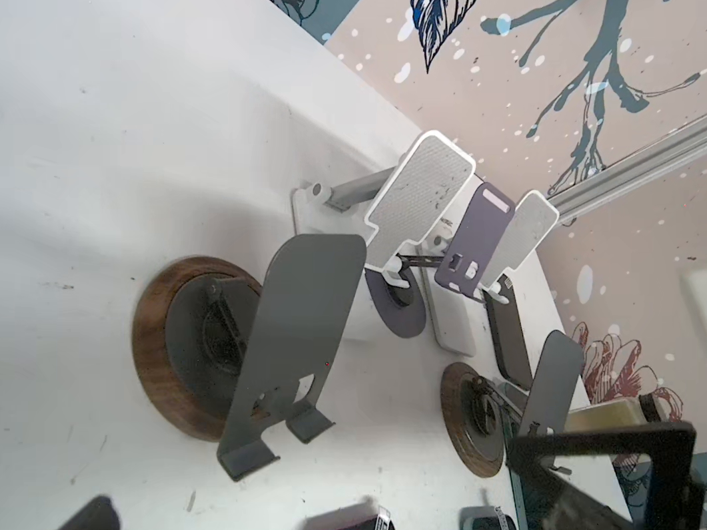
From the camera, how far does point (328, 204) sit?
361 mm

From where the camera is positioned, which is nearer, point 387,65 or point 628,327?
point 387,65

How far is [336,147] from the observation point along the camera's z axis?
0.428 m

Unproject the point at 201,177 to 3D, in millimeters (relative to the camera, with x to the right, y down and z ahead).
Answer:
(-97, -52, 280)

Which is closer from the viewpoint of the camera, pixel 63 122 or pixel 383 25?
pixel 63 122

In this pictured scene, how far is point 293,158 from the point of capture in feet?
1.205

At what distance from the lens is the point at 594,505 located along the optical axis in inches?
6.67

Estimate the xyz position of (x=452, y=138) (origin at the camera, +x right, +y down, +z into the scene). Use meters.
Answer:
(0.154, -0.188, 0.715)

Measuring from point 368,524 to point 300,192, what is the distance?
218mm

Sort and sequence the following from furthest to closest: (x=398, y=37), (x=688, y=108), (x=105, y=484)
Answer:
1. (x=688, y=108)
2. (x=398, y=37)
3. (x=105, y=484)

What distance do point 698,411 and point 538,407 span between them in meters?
0.486

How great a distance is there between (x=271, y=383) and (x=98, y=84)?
18.8cm

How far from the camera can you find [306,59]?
451 millimetres

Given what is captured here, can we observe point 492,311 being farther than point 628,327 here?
No

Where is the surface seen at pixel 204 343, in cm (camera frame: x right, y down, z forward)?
(-7.5, 3.7, 22.2)

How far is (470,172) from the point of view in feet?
1.014

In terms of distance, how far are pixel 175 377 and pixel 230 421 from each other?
37 mm

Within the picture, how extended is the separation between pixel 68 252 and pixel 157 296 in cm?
4.3

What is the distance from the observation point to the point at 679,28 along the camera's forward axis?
2.005ft

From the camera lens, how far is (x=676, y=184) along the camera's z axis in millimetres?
777

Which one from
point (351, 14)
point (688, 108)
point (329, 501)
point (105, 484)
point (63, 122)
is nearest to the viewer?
point (105, 484)

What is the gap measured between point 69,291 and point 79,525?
0.457 feet

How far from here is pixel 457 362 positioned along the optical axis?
16.99 inches
